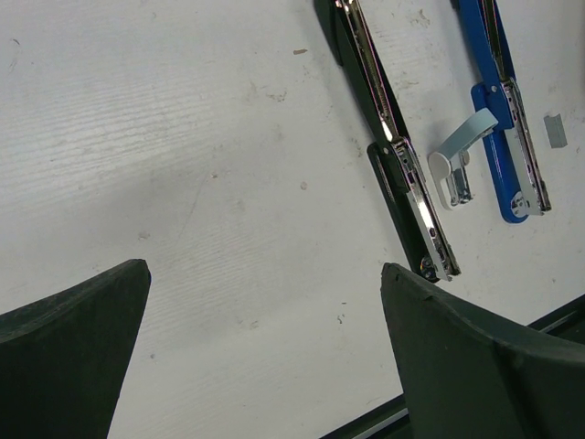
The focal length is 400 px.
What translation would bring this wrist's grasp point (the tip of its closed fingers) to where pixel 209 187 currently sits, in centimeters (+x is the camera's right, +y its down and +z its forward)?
(-5.5, -4.4, 16.3)

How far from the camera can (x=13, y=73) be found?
0.839ft

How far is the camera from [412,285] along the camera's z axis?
11.7 cm

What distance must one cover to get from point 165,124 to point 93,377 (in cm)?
22.7

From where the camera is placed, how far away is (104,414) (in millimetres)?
111

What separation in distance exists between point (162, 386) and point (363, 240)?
0.215m

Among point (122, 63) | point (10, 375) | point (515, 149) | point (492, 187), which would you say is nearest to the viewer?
point (10, 375)

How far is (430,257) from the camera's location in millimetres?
374

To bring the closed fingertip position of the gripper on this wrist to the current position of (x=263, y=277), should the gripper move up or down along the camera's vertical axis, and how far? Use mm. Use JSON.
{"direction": "down", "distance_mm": 31}

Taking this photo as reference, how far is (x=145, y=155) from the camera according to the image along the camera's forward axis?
0.959 ft

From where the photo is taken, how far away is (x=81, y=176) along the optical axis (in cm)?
27.8

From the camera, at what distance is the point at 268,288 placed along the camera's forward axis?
1.119 ft

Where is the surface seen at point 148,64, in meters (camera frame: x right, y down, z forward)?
(-0.105, -0.113, 0.285)

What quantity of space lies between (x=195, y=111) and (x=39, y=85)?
4.16 inches

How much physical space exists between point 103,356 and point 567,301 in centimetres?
54.0

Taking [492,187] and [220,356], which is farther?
[492,187]

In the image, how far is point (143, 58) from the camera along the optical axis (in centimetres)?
28.4

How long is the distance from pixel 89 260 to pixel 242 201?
124 mm

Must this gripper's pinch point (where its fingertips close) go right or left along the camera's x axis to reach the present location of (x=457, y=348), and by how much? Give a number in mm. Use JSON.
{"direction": "right", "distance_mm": 47}

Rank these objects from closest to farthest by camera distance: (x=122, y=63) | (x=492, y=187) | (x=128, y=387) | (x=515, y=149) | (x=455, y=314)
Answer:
1. (x=455, y=314)
2. (x=122, y=63)
3. (x=128, y=387)
4. (x=515, y=149)
5. (x=492, y=187)

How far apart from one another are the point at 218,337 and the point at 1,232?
0.588ft

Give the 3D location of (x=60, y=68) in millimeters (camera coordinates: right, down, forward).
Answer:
(-160, -104, 265)

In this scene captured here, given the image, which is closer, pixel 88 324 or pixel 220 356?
pixel 88 324

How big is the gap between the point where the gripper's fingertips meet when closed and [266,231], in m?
0.186

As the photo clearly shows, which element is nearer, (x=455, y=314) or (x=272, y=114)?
(x=455, y=314)

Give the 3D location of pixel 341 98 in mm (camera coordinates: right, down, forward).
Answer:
(42, -104, 344)

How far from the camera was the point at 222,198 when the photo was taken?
317mm
